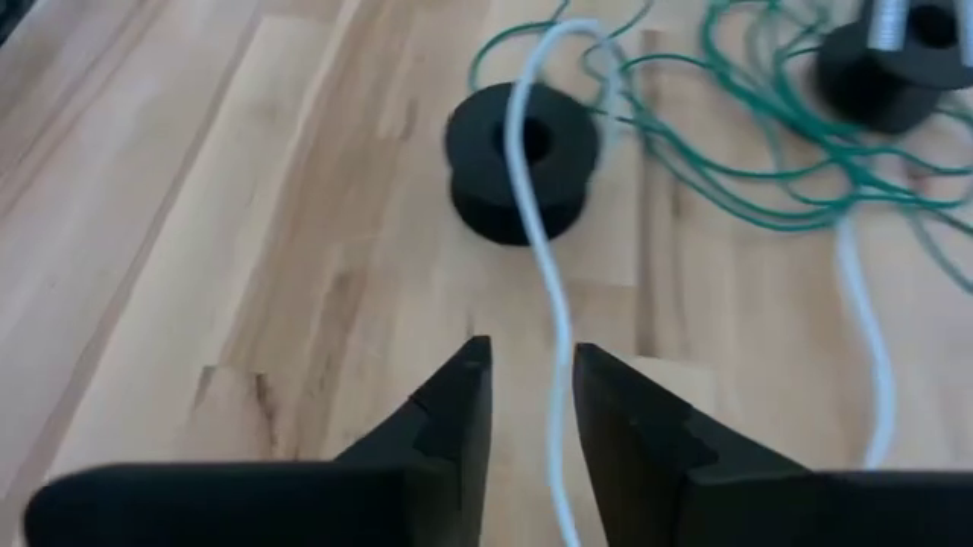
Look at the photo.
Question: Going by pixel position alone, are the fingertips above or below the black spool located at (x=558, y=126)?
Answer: Below.

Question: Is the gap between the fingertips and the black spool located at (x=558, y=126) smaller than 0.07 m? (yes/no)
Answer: No.

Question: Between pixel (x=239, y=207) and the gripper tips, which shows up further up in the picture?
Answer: Pixel (x=239, y=207).

